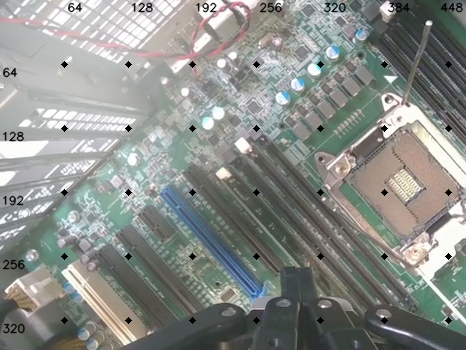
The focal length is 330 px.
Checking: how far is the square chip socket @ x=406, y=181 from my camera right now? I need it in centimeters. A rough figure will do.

21 cm

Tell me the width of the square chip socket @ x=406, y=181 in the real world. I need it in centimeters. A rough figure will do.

9 cm

